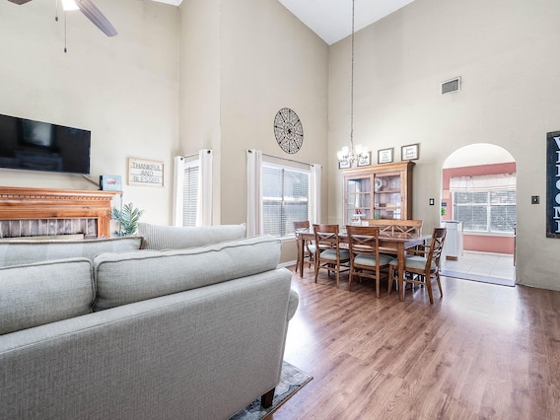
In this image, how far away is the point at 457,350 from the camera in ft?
6.94

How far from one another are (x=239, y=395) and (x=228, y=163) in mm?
3278

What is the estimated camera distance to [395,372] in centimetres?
182

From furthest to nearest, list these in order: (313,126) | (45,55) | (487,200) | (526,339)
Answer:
(487,200)
(313,126)
(45,55)
(526,339)

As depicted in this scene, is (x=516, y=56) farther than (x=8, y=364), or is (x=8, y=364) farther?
(x=516, y=56)

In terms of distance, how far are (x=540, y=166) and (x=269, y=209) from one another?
3.96 m

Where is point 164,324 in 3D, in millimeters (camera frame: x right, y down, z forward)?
(-413, 407, 916)

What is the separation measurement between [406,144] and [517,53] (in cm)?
182

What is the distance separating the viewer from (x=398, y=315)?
2747 millimetres

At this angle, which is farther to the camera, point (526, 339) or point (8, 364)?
point (526, 339)

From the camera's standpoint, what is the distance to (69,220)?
11.6ft

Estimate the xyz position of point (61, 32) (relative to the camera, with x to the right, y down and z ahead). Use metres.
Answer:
(-3.09, -2.51, 3.57)

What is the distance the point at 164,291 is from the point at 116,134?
409 centimetres

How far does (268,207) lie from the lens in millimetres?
4843

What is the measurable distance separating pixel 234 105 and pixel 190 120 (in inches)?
38.1

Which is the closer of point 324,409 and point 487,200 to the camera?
point 324,409

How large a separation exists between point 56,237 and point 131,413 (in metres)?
3.58

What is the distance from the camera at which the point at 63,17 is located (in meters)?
3.57

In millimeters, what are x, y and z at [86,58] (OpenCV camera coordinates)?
(-2895, -2256, 3790)

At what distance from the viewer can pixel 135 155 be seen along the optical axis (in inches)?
169

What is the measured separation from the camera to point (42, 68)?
135 inches

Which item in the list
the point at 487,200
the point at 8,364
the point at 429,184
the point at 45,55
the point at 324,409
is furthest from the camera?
the point at 487,200

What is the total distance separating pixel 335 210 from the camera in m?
5.97
